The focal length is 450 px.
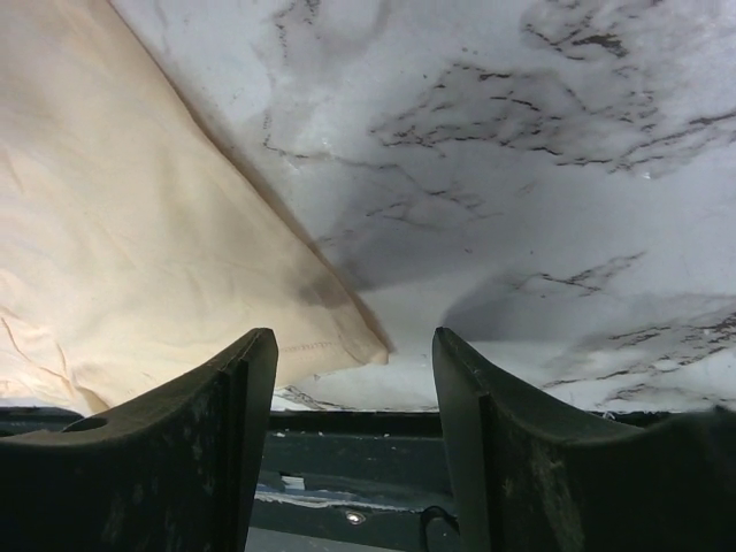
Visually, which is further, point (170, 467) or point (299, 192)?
point (299, 192)

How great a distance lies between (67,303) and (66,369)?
0.068 meters

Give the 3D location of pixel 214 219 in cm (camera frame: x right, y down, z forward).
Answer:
(-5.2, -2.0, 14.9)

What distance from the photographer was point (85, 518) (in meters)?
0.056

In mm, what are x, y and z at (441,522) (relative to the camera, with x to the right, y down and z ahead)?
(34, 120, 220)

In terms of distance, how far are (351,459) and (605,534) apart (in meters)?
0.202

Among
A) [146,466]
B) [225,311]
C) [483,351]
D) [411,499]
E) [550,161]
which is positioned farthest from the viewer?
[411,499]

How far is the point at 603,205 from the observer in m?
0.108

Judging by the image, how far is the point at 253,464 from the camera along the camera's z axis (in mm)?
120

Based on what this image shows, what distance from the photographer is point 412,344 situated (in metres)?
0.161

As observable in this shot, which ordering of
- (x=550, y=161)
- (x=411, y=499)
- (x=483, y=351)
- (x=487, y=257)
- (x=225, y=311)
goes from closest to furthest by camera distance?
(x=550, y=161), (x=487, y=257), (x=483, y=351), (x=225, y=311), (x=411, y=499)

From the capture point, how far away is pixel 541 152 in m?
0.105

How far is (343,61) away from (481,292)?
7.5cm

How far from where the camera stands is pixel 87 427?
0.235ft

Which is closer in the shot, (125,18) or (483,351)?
(125,18)

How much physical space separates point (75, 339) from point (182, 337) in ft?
0.255

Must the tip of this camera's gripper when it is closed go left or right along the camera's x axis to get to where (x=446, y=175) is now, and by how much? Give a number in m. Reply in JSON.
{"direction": "right", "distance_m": 0.025}

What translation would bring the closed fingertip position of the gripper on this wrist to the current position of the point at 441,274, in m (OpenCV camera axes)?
(0.027, -0.021, -0.013)

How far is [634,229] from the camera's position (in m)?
0.110

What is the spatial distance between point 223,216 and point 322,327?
0.053 m

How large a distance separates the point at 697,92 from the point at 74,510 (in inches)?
4.91

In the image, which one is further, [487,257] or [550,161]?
[487,257]

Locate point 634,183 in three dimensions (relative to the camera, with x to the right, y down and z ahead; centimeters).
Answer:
(6.0, -2.2, 10.3)

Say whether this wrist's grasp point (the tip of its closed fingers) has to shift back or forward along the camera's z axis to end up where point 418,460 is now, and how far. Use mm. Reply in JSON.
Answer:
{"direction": "forward", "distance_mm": 65}

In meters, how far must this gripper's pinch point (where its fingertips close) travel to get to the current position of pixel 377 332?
0.015

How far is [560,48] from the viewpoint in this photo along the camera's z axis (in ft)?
0.296

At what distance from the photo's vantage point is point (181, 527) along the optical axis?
76 millimetres
